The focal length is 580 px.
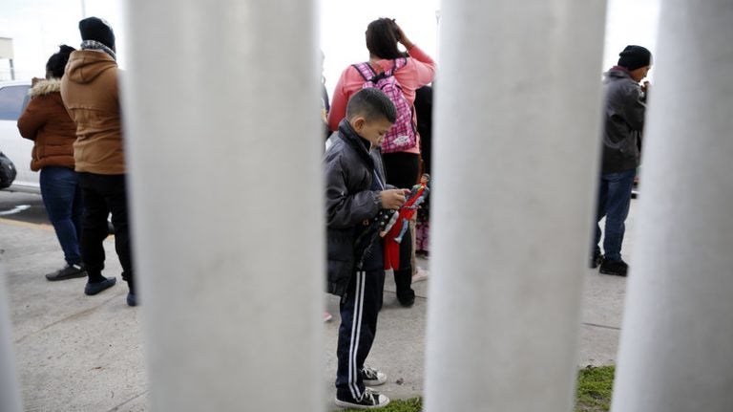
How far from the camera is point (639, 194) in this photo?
163cm

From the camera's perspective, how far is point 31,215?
7.78 m

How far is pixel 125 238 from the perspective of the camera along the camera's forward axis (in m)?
4.04

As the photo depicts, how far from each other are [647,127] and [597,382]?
1.92 meters

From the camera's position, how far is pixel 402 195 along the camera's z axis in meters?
2.74

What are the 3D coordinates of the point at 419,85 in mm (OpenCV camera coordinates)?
(390, -886, 4246)

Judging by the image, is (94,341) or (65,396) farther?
(94,341)

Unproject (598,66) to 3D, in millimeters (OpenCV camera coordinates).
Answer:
(454, -272, 1125)

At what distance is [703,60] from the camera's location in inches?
57.1

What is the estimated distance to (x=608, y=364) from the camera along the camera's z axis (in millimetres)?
3342

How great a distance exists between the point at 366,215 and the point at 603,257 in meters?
3.36

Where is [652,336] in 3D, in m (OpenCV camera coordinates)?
(0.79, 0.36, 1.60)

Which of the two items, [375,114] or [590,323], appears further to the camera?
[590,323]

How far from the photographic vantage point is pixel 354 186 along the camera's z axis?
2.79m

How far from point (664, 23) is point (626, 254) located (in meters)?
4.70

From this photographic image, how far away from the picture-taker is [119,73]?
3863mm

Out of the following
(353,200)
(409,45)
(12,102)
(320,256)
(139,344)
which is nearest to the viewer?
(320,256)

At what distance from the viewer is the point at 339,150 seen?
9.05ft

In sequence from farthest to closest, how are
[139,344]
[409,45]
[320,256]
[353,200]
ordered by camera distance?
[409,45] > [139,344] > [353,200] > [320,256]

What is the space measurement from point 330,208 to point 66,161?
303 centimetres

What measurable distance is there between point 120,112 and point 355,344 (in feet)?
7.70

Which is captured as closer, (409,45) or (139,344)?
(139,344)

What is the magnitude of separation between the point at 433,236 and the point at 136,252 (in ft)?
1.96
